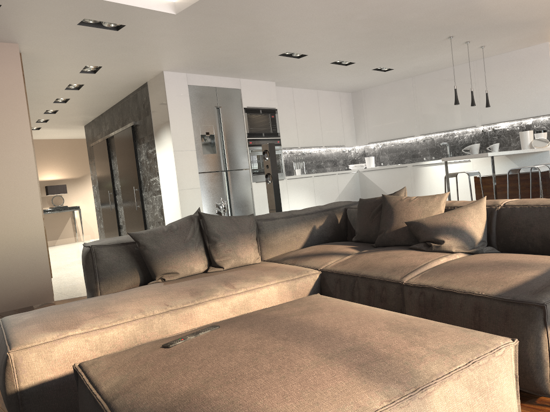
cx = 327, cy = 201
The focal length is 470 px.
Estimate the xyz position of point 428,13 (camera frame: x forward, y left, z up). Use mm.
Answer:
(4915, -1062, 1954)

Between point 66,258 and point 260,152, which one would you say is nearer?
point 260,152

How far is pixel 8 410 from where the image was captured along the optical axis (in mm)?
1915

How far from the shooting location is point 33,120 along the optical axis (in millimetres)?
8573

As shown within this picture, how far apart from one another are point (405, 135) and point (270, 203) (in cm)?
491

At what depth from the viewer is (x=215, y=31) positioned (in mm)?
4751

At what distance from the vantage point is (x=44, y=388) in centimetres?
191

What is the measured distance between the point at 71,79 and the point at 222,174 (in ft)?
7.25

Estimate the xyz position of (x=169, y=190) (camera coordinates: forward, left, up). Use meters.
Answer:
(6.36, 2.11, 0.15)

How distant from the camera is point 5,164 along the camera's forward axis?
4416mm

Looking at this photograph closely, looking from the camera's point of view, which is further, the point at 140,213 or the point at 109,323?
the point at 140,213

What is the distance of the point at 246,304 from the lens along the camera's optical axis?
2471 mm

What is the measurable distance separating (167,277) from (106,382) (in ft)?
4.48

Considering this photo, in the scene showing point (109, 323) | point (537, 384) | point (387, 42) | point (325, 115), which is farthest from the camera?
point (325, 115)

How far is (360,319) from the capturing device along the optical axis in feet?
5.32

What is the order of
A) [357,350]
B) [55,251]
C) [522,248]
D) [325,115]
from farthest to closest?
[55,251]
[325,115]
[522,248]
[357,350]

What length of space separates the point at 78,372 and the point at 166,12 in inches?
135

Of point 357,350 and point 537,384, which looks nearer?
point 357,350

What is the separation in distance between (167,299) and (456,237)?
1.56 metres

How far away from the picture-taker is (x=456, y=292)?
2017mm

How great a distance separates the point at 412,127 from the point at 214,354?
7430 mm

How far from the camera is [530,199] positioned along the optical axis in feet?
8.84

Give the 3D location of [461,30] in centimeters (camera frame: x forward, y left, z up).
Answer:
(566, -161, 205)
